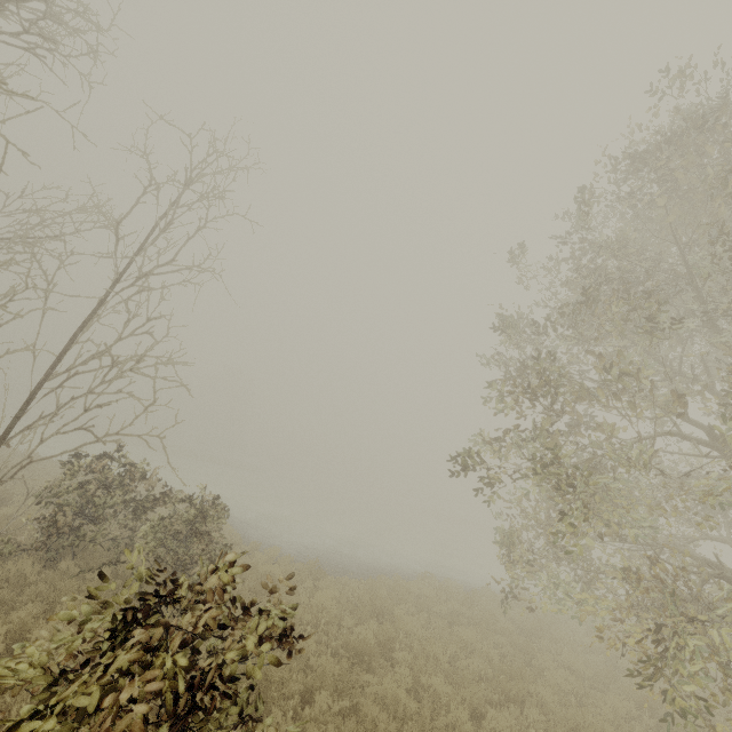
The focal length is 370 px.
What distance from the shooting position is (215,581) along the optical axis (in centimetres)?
265

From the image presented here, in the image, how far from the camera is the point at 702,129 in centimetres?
668

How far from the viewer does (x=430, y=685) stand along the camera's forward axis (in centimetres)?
686

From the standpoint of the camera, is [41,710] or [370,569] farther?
[370,569]

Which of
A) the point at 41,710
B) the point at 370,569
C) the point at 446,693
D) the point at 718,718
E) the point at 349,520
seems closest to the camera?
the point at 41,710

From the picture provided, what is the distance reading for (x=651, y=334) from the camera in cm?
675

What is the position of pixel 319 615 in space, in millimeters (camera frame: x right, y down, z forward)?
(-1090, 5879, 8609)

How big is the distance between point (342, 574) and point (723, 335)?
1368 centimetres

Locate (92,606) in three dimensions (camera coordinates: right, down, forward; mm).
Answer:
(-1735, 1525, 2318)

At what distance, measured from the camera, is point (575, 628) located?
13.1m

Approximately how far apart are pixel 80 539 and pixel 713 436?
571 inches

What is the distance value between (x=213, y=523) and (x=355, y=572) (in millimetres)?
8133

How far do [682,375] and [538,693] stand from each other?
803 cm

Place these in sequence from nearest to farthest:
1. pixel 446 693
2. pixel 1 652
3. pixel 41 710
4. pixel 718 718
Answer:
pixel 41 710 → pixel 1 652 → pixel 446 693 → pixel 718 718

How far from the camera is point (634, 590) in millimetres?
6586

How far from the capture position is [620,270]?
8.38 meters

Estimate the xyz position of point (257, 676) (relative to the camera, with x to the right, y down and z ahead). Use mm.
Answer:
(-743, 2136, 2518)

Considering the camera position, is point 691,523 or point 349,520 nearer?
point 691,523

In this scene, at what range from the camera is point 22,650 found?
4996 mm

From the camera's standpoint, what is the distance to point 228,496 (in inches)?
1078

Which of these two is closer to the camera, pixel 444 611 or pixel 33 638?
pixel 33 638
